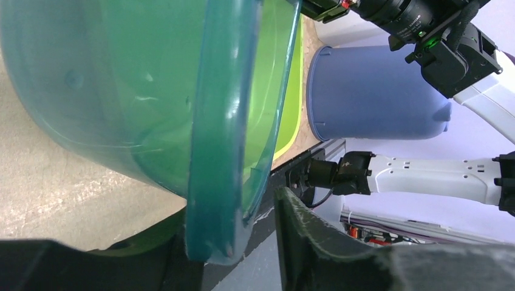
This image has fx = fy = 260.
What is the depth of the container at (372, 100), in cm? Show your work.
True size ≈ 19.7 cm
Edges: (378, 46), (379, 138)
Apparent size = √((379 - 378)² + (138 - 46)²) = 92 px
Depth = focal length · true size / apparent size = 260 · 19.7 / 92 = 55.7 cm
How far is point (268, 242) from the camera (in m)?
0.494
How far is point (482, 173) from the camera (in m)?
0.403
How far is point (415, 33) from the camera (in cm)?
29.8
